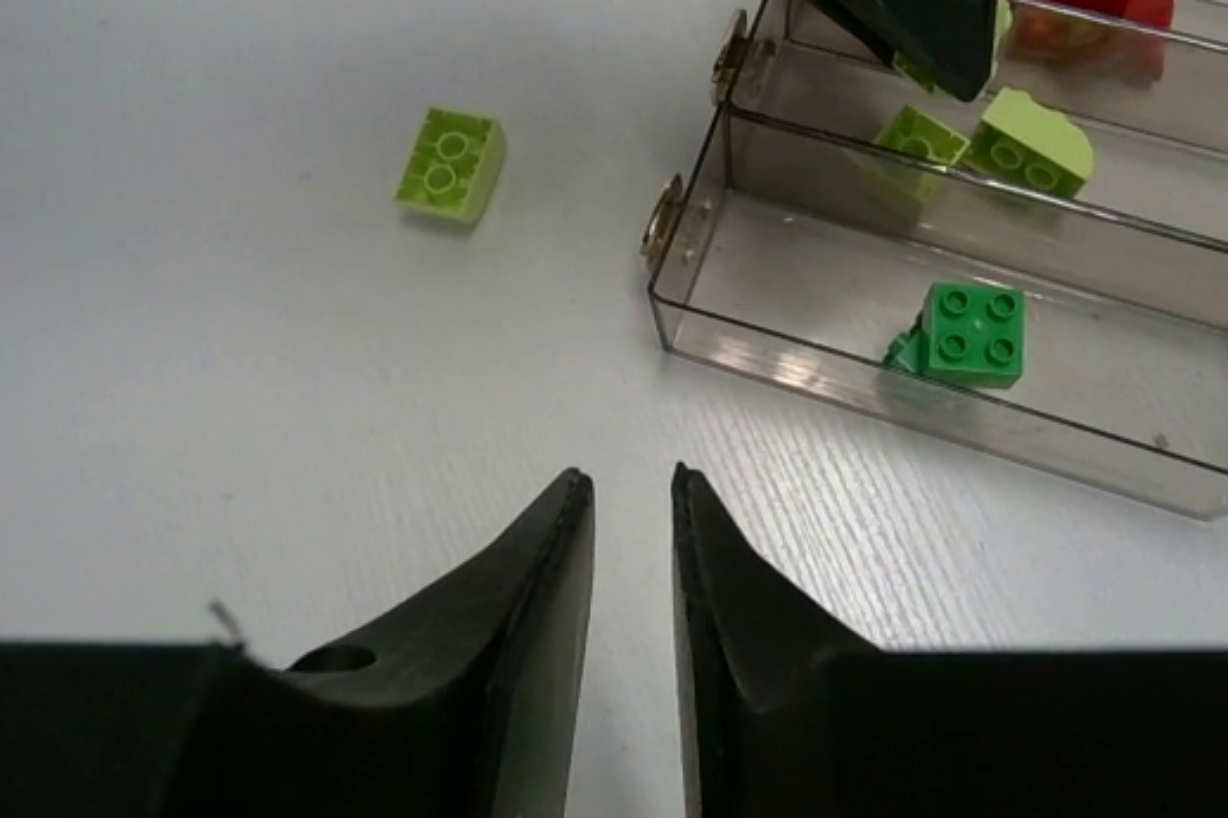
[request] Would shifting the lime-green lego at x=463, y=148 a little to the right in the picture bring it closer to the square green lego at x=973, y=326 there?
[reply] yes
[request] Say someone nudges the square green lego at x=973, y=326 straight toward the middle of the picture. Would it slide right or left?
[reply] left
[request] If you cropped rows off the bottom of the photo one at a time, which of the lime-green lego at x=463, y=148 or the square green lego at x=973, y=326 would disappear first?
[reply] the square green lego
